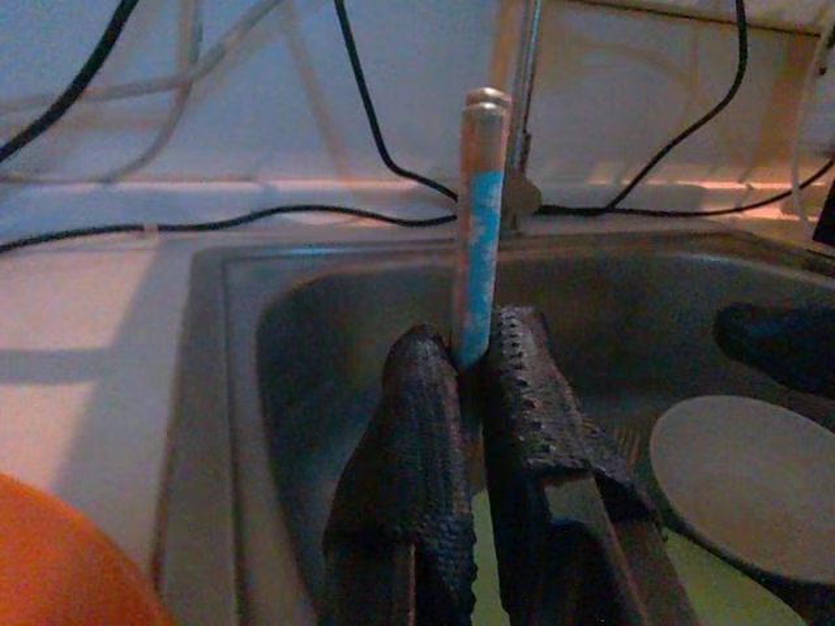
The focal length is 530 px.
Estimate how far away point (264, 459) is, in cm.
18.3
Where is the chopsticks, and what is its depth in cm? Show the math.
Pixel: (476, 222)
Edge pixels: (466, 367), (487, 87)
Span in pixels = √((487 - 466)² + (367 - 87)²) = 281 px
True span ≈ 4.4 cm
Distance from the camera = focal length · true span / span in pixels = 530 · 4.4 / 281 = 8.3 cm
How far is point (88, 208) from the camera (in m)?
0.377
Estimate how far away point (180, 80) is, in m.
0.361
